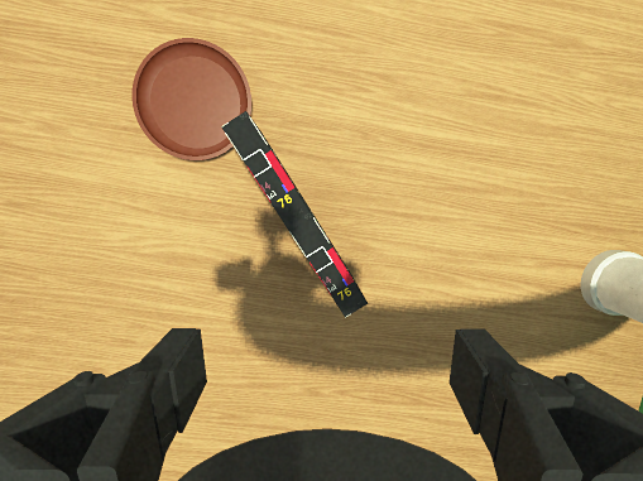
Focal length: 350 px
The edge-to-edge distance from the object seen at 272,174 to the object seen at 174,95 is 0.5 centimeters.
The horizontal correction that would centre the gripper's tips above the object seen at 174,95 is 21.4 centimeters.
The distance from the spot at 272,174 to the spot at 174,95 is 20.2 centimeters.
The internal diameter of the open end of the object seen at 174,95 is 12.8 centimeters.
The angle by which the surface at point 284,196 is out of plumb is 90°.
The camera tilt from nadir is 9°.
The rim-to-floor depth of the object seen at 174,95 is 1.3 centimeters.
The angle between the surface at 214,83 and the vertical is 90°.
